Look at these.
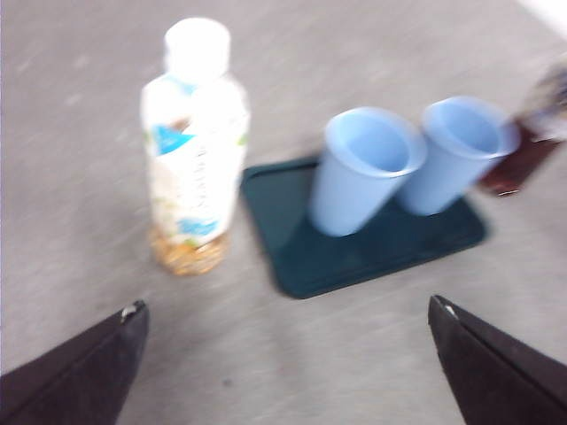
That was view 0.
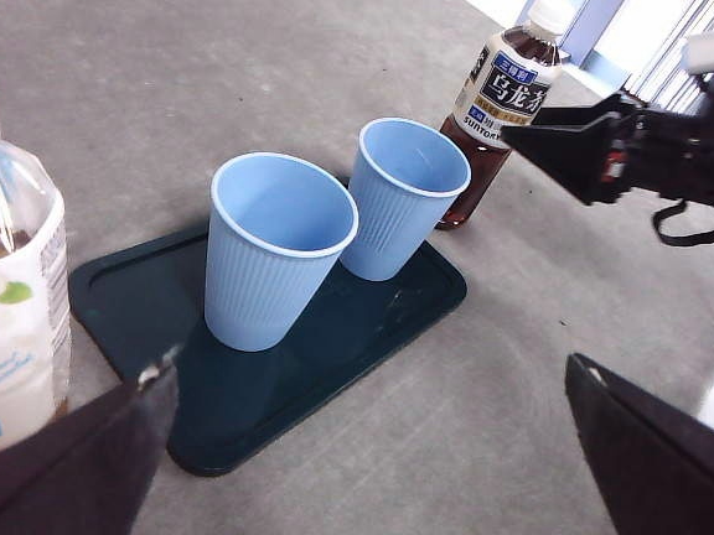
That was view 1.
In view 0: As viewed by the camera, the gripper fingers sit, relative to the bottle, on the right.
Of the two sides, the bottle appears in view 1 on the right.
